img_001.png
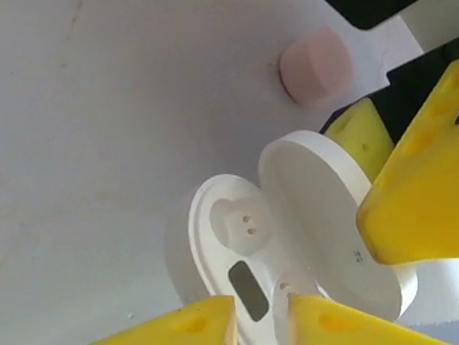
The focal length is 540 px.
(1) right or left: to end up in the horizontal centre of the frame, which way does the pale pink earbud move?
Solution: left
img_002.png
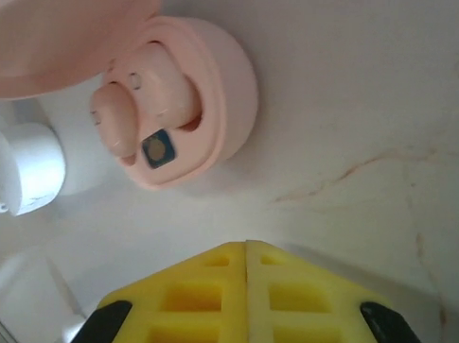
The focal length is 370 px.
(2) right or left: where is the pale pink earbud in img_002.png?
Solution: left
